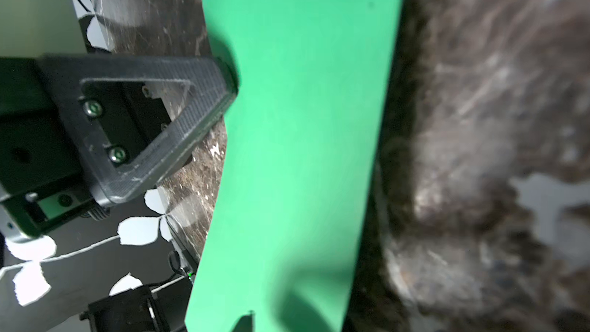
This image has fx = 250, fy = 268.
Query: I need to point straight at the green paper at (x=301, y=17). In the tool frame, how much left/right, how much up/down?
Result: 0.2 centimetres to the right, 9.5 centimetres up
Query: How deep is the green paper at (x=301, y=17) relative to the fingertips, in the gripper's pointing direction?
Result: 1.2 centimetres
